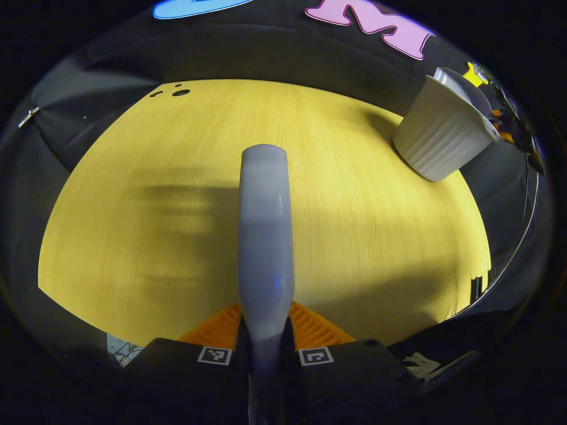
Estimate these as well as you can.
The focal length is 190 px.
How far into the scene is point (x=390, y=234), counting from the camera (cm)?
Approximately 23.2 cm.
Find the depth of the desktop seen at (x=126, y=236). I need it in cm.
The camera is 16.2 cm from the desktop seen at (x=126, y=236).
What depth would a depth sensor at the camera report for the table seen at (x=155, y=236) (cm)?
Around 17.2 cm.
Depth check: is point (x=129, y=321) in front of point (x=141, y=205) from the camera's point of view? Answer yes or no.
Yes.
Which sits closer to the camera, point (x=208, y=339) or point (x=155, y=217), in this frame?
The closer one is point (x=208, y=339).
